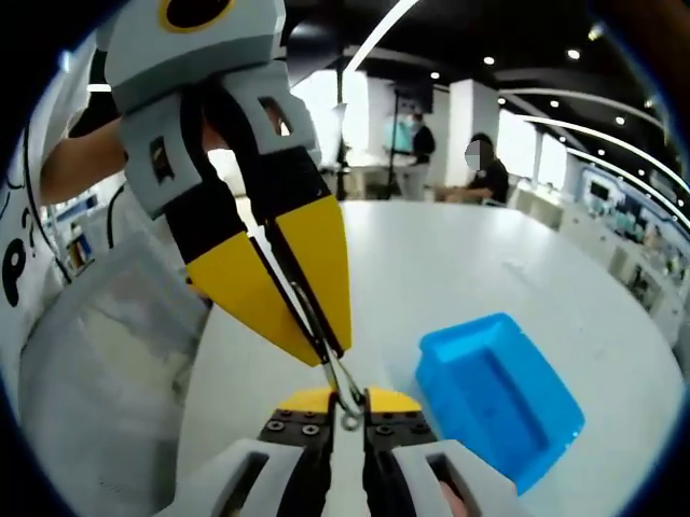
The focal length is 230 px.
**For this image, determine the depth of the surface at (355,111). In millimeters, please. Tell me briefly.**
That's 2845 mm.

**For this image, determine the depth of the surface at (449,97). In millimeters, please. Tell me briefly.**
That's 2712 mm.

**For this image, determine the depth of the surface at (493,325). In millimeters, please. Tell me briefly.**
That's 217 mm.

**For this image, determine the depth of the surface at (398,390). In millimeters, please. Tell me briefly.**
That's 203 mm.

